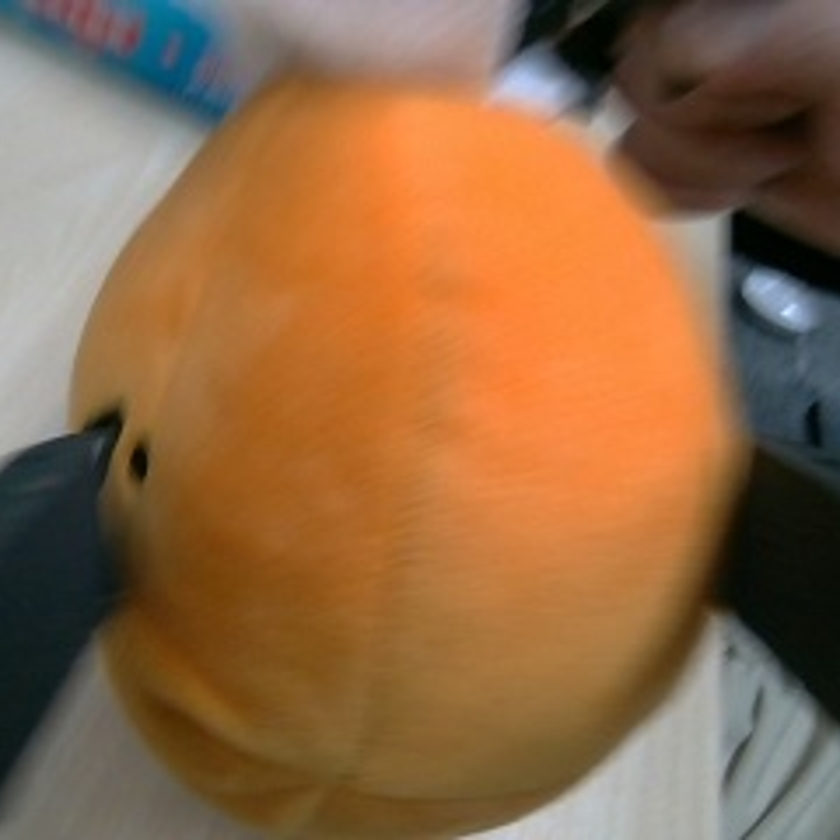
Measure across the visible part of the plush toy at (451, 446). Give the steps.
Real size ~ 7.2 cm
Endpoints: (120, 446), (736, 446)
Size in pixels = 736 - 120 = 616 px
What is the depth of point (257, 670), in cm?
7.7
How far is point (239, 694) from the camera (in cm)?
7.8
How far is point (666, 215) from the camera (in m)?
0.212
